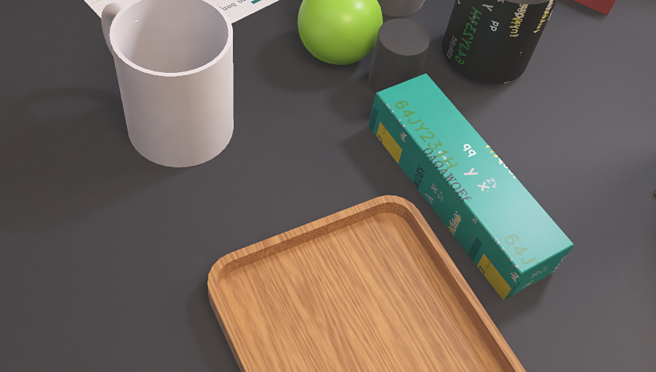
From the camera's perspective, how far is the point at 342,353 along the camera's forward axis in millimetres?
474

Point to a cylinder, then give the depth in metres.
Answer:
(398, 53), 0.564 metres

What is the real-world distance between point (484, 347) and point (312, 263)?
0.427 feet

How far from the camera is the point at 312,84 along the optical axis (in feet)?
2.004

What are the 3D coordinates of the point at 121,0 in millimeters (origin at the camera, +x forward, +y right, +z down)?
(645, -184, -165)

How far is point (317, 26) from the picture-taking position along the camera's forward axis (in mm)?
582

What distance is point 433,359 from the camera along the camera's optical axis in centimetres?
47.8

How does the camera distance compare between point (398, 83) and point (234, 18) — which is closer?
point (398, 83)

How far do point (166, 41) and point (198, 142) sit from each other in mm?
83

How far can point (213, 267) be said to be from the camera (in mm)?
484

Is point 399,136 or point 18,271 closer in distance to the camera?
point 18,271

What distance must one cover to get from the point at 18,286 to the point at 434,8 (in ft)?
1.420

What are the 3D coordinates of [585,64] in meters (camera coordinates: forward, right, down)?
(0.659, 0.234, -0.110)

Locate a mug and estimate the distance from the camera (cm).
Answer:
(173,101), 48.9 cm

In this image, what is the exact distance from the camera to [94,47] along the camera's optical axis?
2.001ft

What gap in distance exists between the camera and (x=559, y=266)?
20.98 inches

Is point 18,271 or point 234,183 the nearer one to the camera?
point 18,271

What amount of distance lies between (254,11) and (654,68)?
0.370 meters

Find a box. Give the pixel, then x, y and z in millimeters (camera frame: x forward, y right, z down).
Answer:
(468,186), at (515, 100, 0)

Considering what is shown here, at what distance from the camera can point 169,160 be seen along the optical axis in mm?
541
